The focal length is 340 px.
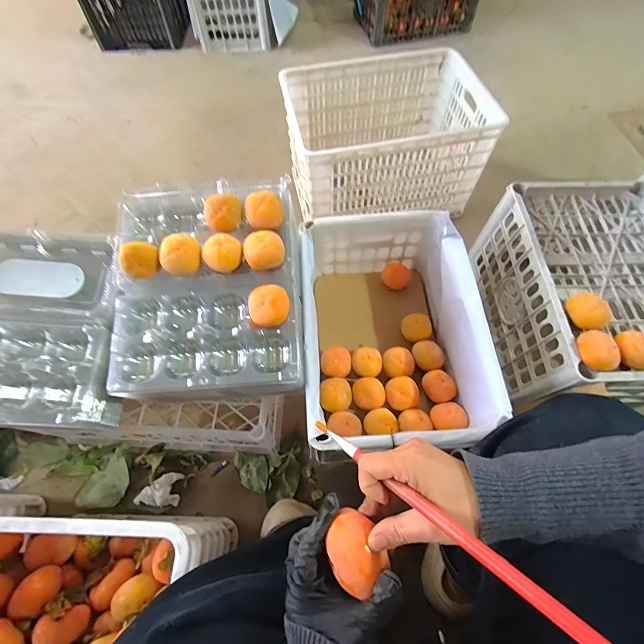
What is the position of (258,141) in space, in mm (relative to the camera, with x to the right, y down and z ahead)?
(-221, -633, 1195)

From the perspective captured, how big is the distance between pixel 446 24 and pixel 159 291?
1.861m

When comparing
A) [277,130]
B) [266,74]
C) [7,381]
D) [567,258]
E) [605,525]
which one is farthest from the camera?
[266,74]

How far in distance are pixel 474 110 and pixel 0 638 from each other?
1283mm

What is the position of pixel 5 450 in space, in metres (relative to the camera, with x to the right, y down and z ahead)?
(-0.658, 0.268, 0.710)

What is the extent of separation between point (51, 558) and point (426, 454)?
0.572m

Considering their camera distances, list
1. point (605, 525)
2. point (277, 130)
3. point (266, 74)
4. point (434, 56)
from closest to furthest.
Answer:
point (605, 525), point (434, 56), point (277, 130), point (266, 74)

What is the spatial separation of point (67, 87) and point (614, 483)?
1.928 m

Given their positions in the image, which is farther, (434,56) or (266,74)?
(266,74)

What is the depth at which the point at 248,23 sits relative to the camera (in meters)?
1.435

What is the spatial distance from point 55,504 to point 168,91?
4.704 feet

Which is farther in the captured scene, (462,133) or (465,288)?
(462,133)

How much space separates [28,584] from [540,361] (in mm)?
859

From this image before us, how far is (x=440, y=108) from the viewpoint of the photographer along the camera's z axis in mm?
1021

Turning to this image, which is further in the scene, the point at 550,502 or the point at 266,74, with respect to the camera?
the point at 266,74

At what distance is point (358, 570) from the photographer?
26.0cm

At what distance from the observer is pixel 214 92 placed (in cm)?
135.5

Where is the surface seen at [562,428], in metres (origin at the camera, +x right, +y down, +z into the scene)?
(0.231, 0.102, 0.328)

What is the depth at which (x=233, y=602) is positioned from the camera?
308 mm

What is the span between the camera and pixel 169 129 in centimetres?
123.5

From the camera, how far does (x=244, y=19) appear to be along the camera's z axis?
1.421 m

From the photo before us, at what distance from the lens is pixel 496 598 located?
1.192 feet

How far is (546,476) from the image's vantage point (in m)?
0.246
